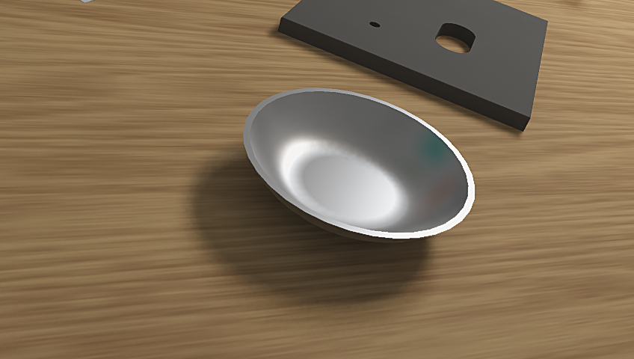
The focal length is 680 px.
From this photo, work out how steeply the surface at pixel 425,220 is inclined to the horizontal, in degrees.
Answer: 38
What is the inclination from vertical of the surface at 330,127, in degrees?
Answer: 52
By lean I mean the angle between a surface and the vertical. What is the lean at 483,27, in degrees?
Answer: 90
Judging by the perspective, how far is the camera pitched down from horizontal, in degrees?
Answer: 36
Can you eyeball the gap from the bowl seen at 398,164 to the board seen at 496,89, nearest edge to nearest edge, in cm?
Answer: 7
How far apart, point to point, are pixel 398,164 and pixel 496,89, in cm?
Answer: 12
